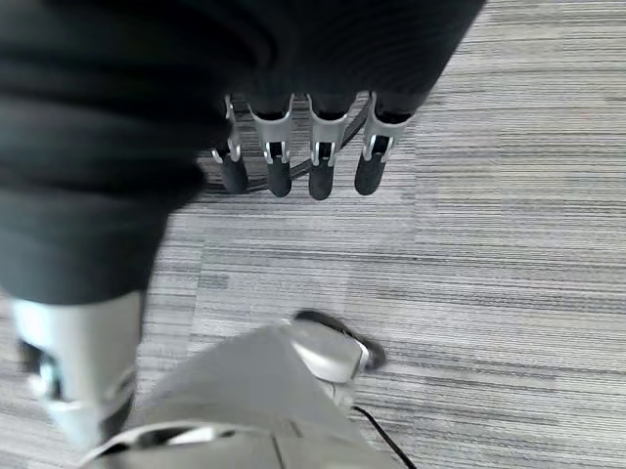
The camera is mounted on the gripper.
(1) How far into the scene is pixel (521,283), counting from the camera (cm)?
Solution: 51.9
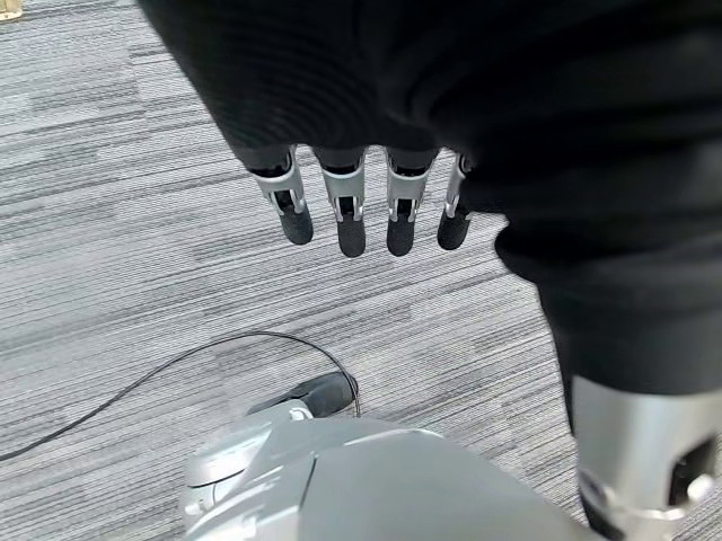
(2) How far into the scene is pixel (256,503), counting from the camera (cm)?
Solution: 14.4
